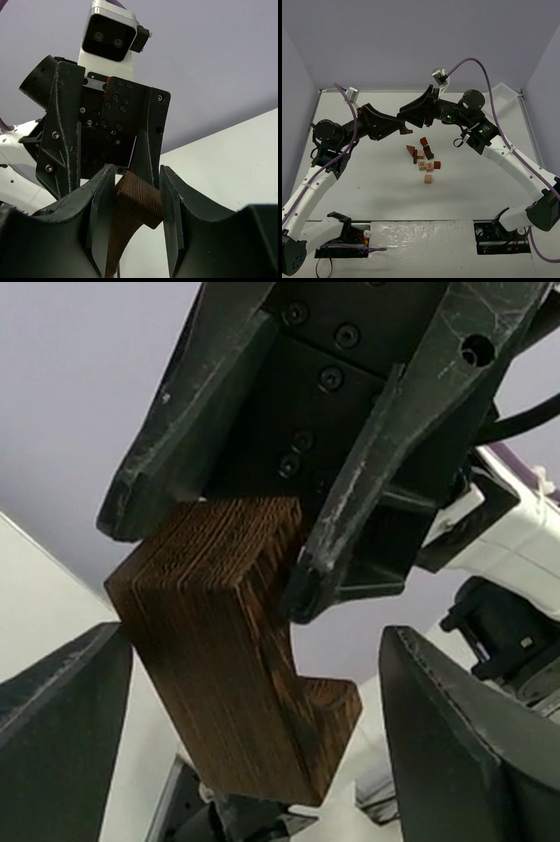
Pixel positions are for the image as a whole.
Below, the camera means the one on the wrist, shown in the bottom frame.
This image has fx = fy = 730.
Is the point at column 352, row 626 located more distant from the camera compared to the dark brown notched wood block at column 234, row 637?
yes
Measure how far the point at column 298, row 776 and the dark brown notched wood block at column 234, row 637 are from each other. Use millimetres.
36 mm
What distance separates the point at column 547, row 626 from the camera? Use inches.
19.7 in
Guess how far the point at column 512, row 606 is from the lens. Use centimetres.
51.7 cm
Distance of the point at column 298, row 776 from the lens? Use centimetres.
14.3 cm
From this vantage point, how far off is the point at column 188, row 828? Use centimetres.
64.4 cm
